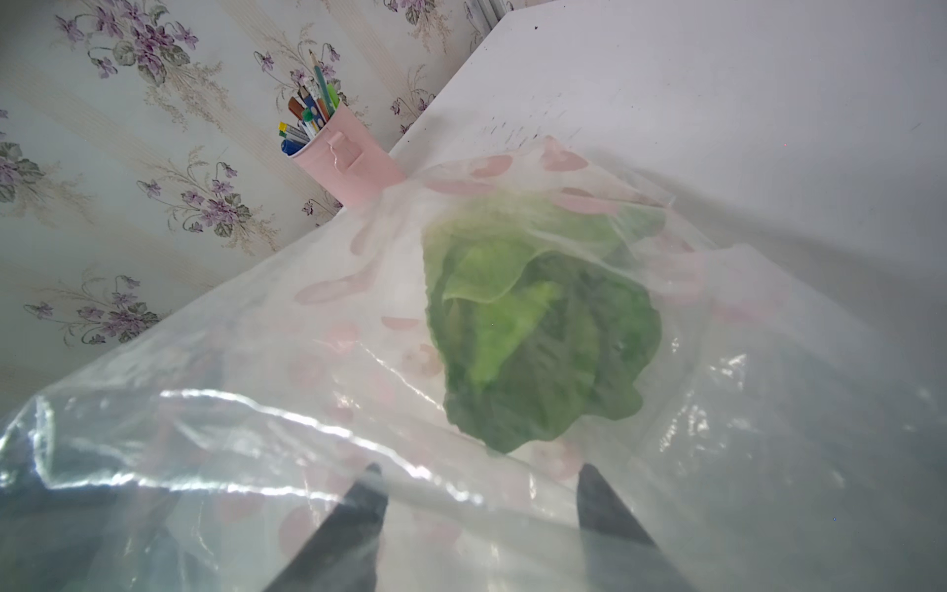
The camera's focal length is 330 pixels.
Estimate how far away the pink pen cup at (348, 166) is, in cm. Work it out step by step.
True size: about 8.2 cm
Edges: (326, 189), (374, 139)
Size in the image = sqrt((374 - 326)^2 + (189 - 139)^2) = 69 px
Distance = focal length * true size / size in the image = 330 * 8.2 / 69 = 39.2 cm
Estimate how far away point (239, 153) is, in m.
0.502
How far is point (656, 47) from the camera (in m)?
0.308
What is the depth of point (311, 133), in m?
0.367
